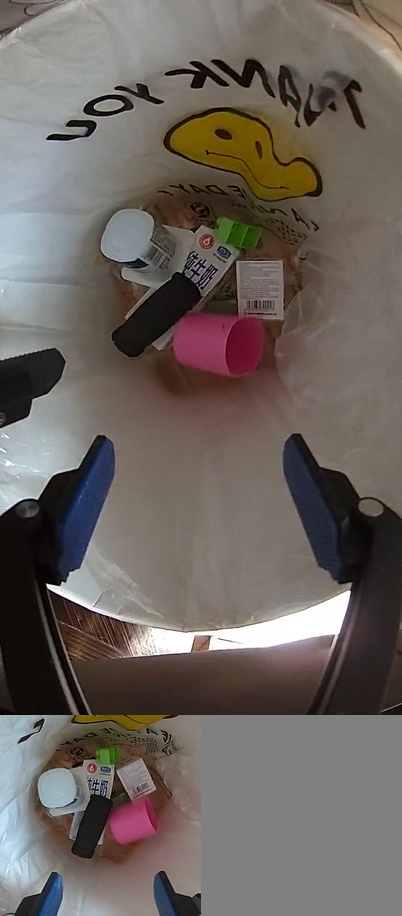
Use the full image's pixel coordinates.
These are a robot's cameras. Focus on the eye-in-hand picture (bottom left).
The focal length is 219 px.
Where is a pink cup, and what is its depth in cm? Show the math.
Position in the image: (131, 822)
Edge pixels: (110, 829), (155, 813)
Span in pixels = √((155 − 110)² + (829 − 813)²) = 48 px
True span ≈ 7.0 cm
Distance = focal length × true span ÷ span in pixels = 219 × 7.0 ÷ 48 = 31.9 cm
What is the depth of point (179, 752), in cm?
23.0
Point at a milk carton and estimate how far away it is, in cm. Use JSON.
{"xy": [94, 779], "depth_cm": 30.4}
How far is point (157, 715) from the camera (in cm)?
19.2
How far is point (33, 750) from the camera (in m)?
0.167
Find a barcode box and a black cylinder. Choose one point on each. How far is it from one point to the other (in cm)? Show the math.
Barcode box: at (136, 777), depth ≈ 31.4 cm
Black cylinder: at (90, 827), depth ≈ 30.2 cm
Gap across the image ≈ 9.8 cm
Depth gap = 31.4 − 30.2 = 1.2 cm
Distance = √(gap across the image² + depth gap²) = √(9.8² + 1.2²) = 9.9 cm
